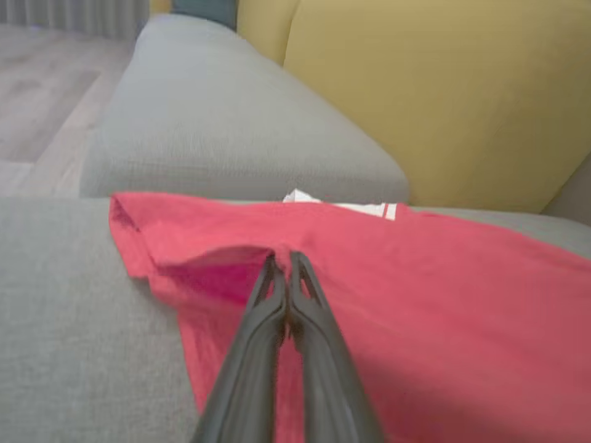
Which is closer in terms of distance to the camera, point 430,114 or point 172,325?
point 172,325

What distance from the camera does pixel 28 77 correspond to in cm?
147.3

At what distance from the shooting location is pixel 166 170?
403 mm

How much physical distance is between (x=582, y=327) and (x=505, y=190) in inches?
16.92

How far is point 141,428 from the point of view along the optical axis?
0.117m

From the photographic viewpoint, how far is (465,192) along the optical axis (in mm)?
569

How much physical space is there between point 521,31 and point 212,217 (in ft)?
1.837

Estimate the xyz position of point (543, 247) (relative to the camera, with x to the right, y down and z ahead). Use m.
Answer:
(0.237, 0.025, 0.288)

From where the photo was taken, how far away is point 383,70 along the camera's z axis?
29.09 inches

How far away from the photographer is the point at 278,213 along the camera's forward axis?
25.4cm

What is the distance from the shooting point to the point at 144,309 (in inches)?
6.49

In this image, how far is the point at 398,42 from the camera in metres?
0.694

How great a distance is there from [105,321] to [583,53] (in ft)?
2.264

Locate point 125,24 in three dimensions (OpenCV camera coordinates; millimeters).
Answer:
(-1586, -1845, 2762)

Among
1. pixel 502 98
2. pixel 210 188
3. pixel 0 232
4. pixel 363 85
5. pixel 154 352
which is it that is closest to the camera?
pixel 154 352

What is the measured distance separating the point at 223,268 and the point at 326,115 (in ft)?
1.943

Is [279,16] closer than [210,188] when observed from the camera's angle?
No

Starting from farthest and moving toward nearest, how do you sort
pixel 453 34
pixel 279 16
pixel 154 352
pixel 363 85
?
1. pixel 279 16
2. pixel 363 85
3. pixel 453 34
4. pixel 154 352

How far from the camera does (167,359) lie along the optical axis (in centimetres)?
14.3

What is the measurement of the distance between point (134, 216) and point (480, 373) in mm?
244

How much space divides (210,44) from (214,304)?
1.203 m

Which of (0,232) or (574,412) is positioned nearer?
(574,412)

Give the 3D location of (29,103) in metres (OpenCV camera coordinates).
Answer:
(-1.141, -0.512, 1.234)
